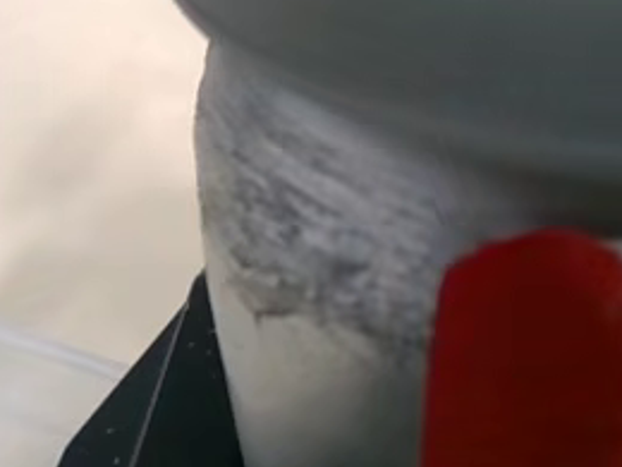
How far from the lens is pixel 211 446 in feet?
0.21

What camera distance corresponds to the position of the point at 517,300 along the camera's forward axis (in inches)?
2.12

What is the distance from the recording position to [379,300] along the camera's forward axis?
0.183 feet

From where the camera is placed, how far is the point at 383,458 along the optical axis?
5.7 centimetres

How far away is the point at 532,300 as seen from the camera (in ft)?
0.18

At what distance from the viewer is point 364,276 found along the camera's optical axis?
56 millimetres

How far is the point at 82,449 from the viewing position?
0.222ft

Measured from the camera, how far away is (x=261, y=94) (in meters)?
0.06

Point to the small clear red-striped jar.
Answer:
(592, 403)

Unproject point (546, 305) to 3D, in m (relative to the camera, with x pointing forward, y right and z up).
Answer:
(0.054, 0.014, -0.004)
